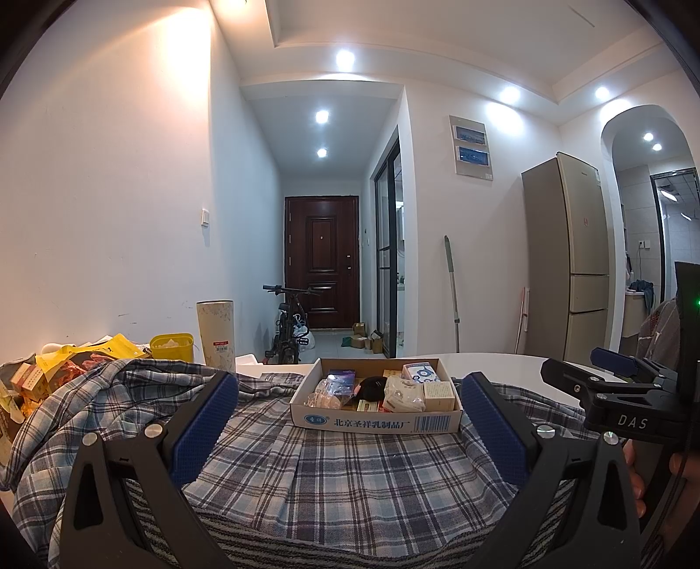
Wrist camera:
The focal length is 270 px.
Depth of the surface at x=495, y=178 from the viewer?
~1.66 meters
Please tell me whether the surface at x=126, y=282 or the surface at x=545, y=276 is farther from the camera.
the surface at x=545, y=276
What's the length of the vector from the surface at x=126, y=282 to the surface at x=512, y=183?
~2.38 meters
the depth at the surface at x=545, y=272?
~1.54 meters
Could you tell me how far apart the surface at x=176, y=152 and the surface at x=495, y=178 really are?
~2.02 meters
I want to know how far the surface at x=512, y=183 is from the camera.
~1.67 meters
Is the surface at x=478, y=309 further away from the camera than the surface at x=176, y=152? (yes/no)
yes
